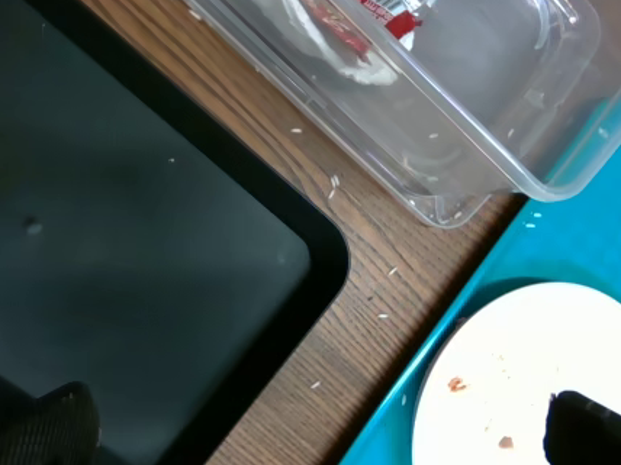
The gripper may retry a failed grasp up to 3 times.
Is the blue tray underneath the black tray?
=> No, it's under the plate.
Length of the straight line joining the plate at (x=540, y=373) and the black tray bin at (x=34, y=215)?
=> about 12.0 inches
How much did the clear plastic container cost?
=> Can't tell from the photo.
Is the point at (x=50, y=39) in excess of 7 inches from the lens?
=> yes
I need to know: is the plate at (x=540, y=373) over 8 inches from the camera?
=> yes
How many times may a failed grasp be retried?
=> Up to 3 times.
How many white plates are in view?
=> There is one white plate.
